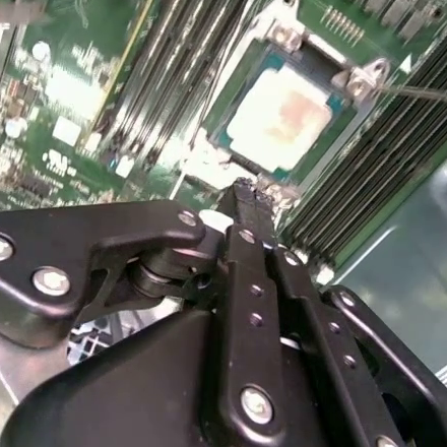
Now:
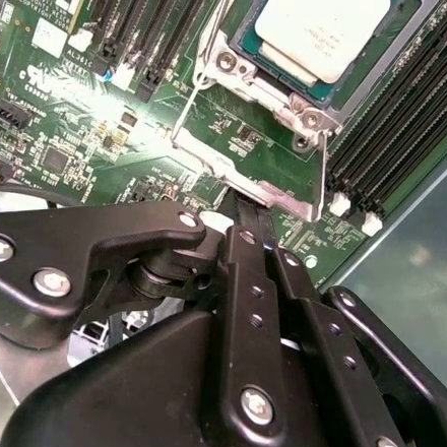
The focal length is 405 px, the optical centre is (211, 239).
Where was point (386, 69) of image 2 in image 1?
[333, 157]
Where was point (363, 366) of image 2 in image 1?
on the gripper
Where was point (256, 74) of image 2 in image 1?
[230, 161]
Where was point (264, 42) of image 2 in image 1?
[234, 140]
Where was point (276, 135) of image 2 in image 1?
hidden
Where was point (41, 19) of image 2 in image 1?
[60, 117]
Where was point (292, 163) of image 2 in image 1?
hidden
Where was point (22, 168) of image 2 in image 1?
hidden
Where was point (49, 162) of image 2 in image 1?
hidden
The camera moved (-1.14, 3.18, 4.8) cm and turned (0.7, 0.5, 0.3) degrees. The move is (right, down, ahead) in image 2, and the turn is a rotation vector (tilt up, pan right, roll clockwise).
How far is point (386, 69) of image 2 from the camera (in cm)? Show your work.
In image 1: (333, 157)
Lens distortion: small
With the camera's turn undone = (333, 157) rotated by (-0.7, -0.5, -0.3) degrees = (328, 162)
Disparity in y = 162 - 69 = 93 px
Pixels from centre = 162 - 239 = -77 px
Depth = (focal length · move down - pixels from centre · move ahead) / disparity = (405 · 3.18 - (-77) · 4.8) / 93 = (1287.9 - (-369.6)) / 93 = 1657.5 / 93 = 17.8 cm
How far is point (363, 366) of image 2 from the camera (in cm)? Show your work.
In image 1: it moves with the camera, so can't triangulate
Depth ≈ 8.6 cm
